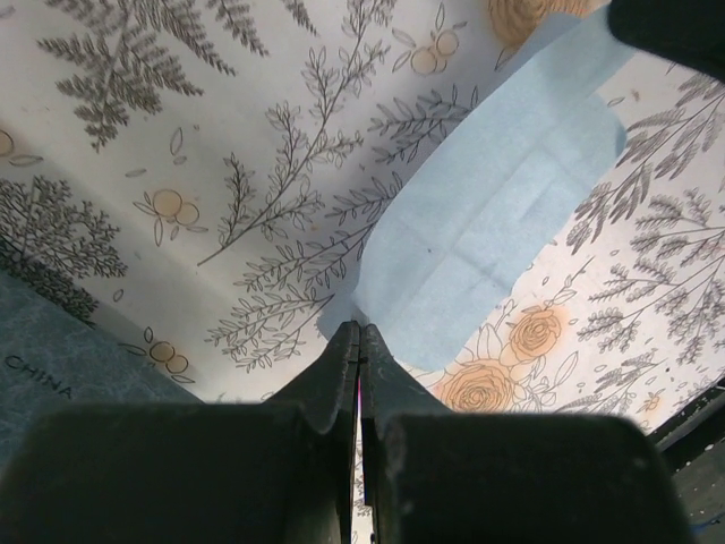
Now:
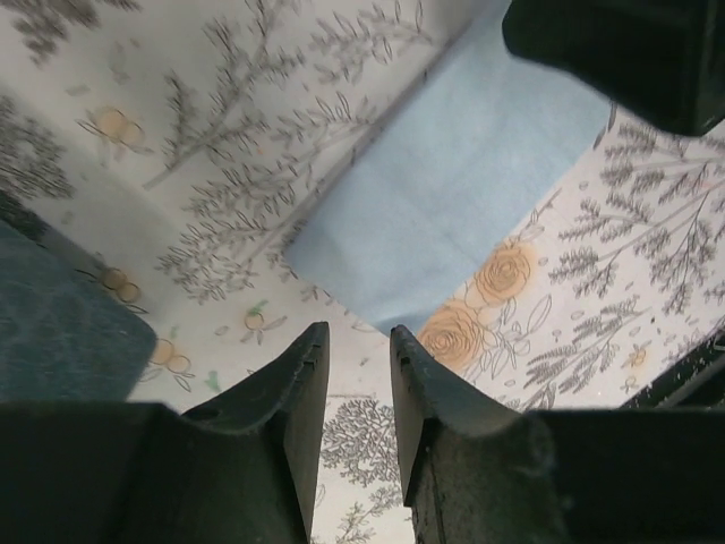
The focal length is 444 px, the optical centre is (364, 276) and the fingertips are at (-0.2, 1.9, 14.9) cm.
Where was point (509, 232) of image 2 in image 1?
[544, 297]
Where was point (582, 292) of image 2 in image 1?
[606, 348]
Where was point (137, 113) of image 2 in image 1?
[194, 194]
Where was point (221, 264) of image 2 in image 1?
[270, 335]
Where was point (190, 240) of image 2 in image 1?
[241, 313]
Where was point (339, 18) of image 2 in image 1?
[398, 103]
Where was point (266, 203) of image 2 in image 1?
[318, 276]
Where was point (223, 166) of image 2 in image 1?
[277, 242]
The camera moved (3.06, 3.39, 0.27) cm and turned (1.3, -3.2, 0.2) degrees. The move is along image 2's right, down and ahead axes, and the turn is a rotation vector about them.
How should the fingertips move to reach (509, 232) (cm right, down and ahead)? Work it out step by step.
Same point in image 1: (544, 297)
Lens distortion: small
Without the rotation = (544, 297) rotated by (-1.3, 3.2, -0.2) degrees = (574, 307)
Shift in y = 307 - 232 = 75 px
Pixels from centre = 307 - 276 = 31 px
Depth = (focal length * move down - pixels from centre * move ahead) / shift = (444 * 3.39 - 31 * 0.27) / 75 = (1505.16 - 8.37) / 75 = 1496.79 / 75 = 20.0 cm
Right of the camera = (x - centre x) * depth / focal length = (509 - 364) * 20.0 / 444 = 6.5 cm
Down from the camera = (y - centre y) * depth / focal length = (232 - 276) * 20.0 / 444 = -2.0 cm
Offset = (right, down, depth) - fingertips = (6.5, -2.0, 20.0) - (-0.2, 1.9, 14.9) = (6.7, -3.9, 5.1) cm
Between the fingers? no
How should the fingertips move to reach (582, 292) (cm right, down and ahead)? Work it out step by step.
Same point in image 1: (606, 348)
Lens distortion: small
Without the rotation = (606, 348) rotated by (-1.3, 3.2, -0.2) degrees = (641, 360)
Shift in y = 360 - 292 = 68 px
Pixels from centre = 360 - 276 = 84 px
Depth = (focal length * move down - pixels from centre * move ahead) / shift = (444 * 3.39 - 84 * 0.27) / 68 = (1505.16 - 22.68) / 68 = 1482.48 / 68 = 21.8 cm
Right of the camera = (x - centre x) * depth / focal length = (582 - 364) * 21.8 / 444 = 10.7 cm
Down from the camera = (y - centre y) * depth / focal length = (292 - 276) * 21.8 / 444 = 0.8 cm
Offset = (right, down, depth) - fingertips = (10.7, 0.8, 21.8) - (-0.2, 1.9, 14.9) = (10.9, -1.1, 6.9) cm
Between the fingers? no
